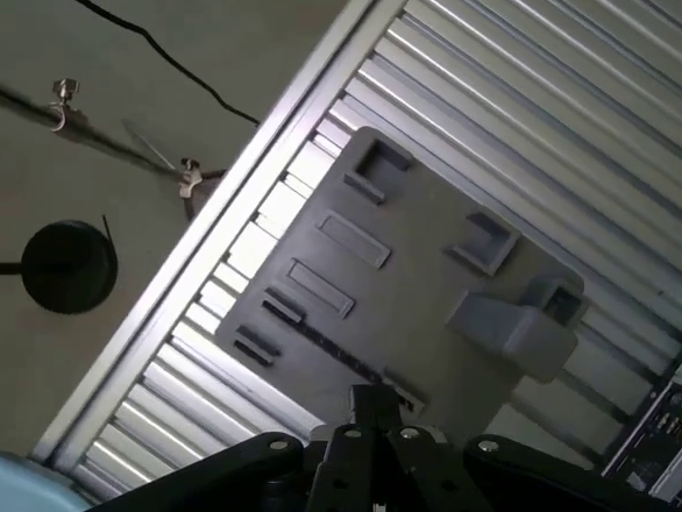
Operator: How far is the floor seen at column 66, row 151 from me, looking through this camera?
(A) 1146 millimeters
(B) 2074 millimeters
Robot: A
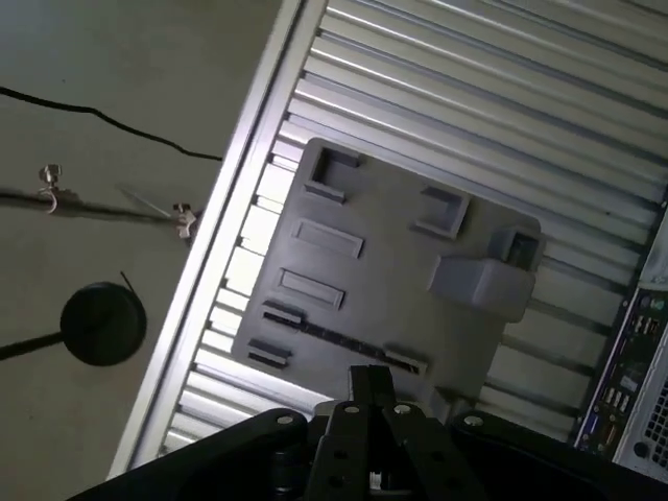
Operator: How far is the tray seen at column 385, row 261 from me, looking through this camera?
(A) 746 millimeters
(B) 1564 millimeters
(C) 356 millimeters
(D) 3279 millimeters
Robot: C
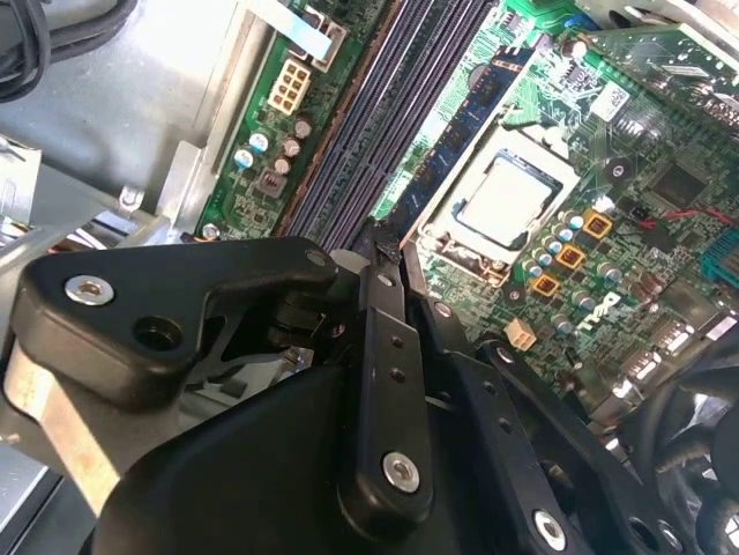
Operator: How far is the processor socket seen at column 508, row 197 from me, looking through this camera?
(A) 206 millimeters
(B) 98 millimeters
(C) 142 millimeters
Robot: A
